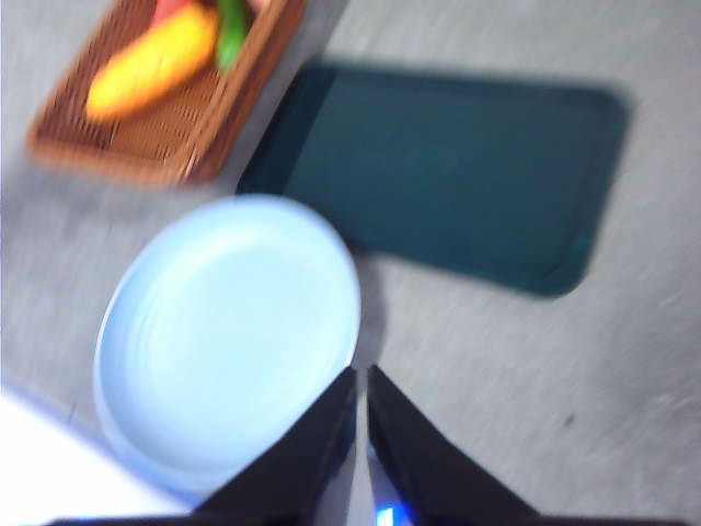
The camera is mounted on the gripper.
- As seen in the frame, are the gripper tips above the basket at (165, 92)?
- No
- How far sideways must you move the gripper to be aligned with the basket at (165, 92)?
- 18.8 centimeters left
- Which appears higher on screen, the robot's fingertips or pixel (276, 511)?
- The robot's fingertips
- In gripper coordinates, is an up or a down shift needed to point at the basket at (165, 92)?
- Up
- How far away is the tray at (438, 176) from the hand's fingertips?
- Roughly 25.3 centimeters
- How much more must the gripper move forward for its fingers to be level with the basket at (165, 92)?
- Roughly 40.5 centimeters
